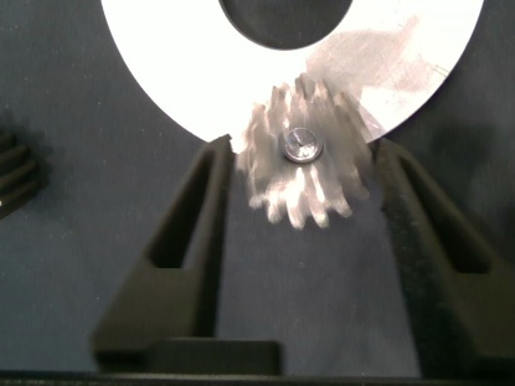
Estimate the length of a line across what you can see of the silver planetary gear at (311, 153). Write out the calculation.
Real span ≈ 4.0 cm
Opposite edges: (243, 136), (370, 169)
Span in the image = √((370 - 243)² + (169 - 136)²) = 131 px
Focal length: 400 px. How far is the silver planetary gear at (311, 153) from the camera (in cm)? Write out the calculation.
Depth = focal length · real span / span in the image = 400 · 4.0 / 131 = 12.2 cm
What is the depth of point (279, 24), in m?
0.151
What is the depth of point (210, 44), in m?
0.152
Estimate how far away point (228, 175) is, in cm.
11.1
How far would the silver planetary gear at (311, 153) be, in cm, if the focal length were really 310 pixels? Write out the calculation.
Depth = focal length · real span / span in the image = 310 · 4.0 / 131 = 9.5 cm
